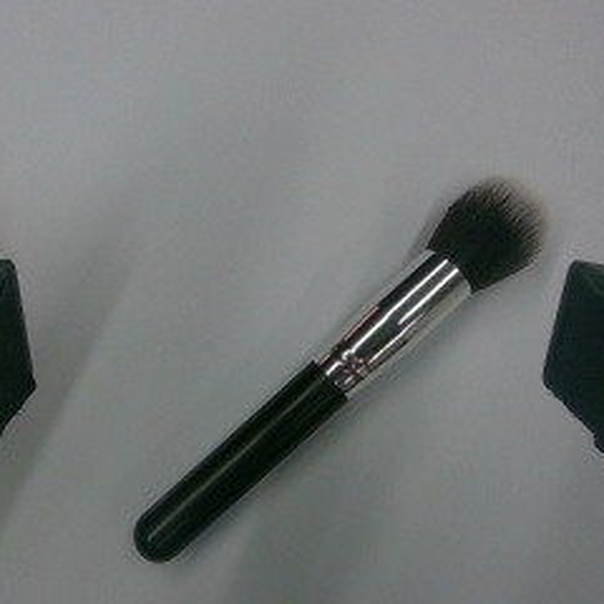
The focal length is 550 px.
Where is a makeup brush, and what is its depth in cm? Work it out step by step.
Location: (484, 245)
Opposite edges: (136, 528), (532, 198)
Apparent span = √((532 - 136)² + (528 - 198)²) = 515 px
Real span ≈ 15.5 cm
Distance from the camera = focal length · real span / apparent span = 550 · 15.5 / 515 = 16.6 cm
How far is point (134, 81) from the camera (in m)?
0.215
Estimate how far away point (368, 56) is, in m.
0.204
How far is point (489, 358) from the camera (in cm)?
17.6
